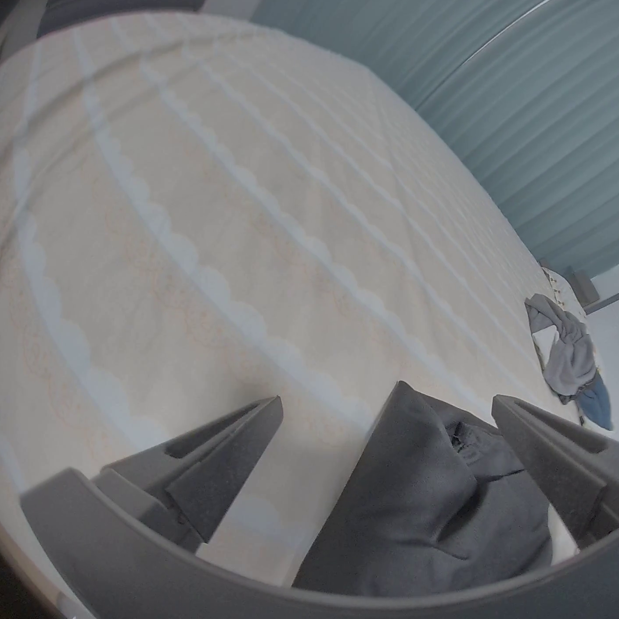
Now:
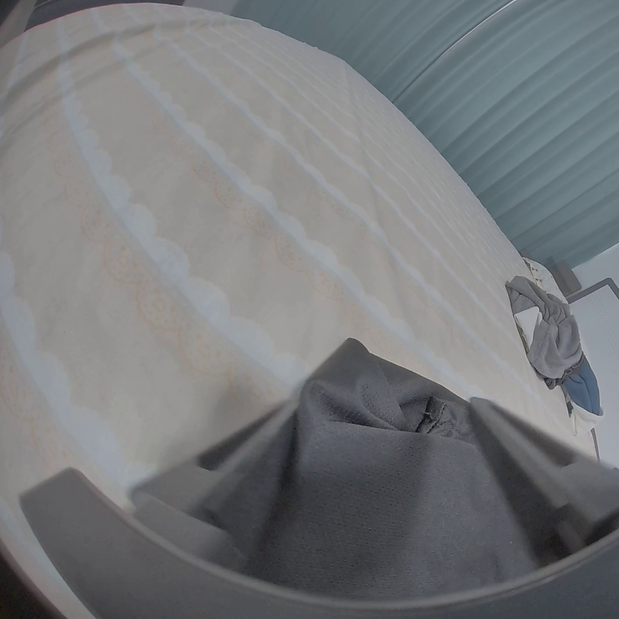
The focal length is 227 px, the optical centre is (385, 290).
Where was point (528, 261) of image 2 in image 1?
[548, 272]
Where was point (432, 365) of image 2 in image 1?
[459, 393]
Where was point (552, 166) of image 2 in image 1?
[574, 176]
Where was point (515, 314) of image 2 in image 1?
[533, 333]
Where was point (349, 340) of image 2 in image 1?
[399, 383]
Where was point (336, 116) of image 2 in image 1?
[369, 141]
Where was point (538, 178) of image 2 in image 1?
[560, 187]
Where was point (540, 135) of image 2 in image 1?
[562, 144]
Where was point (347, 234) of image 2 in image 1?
[390, 277]
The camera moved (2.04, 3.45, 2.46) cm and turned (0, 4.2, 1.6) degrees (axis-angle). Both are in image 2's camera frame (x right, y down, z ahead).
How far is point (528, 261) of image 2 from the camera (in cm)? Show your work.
In image 1: (548, 272)
Lens distortion: too large to triangulate
Depth by eye ≈ 123.2 cm
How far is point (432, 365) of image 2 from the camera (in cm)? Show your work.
In image 1: (459, 393)
Lens distortion: too large to triangulate
Depth by eye ≈ 18.2 cm
